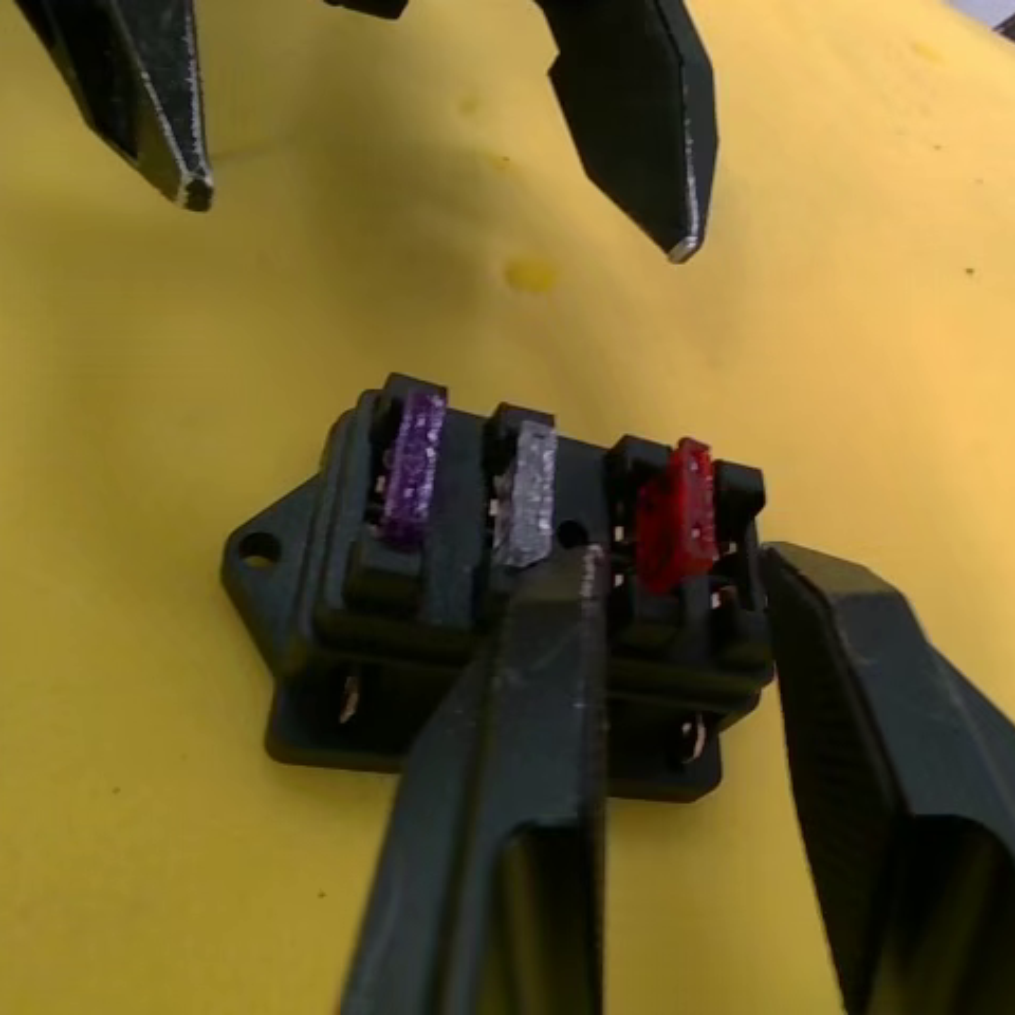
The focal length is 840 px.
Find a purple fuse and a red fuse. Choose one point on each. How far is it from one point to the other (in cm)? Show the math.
Purple fuse: at (411, 459), depth: about 10.8 cm
Red fuse: at (675, 512), depth: about 11.3 cm
Gap in the image plane: about 3.5 cm
Depth gap = 11.3 - 10.8 = 0.5 cm
Straight-line distance = sqrt(gap in the image plane^2 + depth gap^2) = sqrt(3.5^2 + 0.5^2) = 3.5 cm
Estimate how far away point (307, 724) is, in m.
0.105
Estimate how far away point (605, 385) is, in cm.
16.1
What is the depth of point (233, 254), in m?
0.139
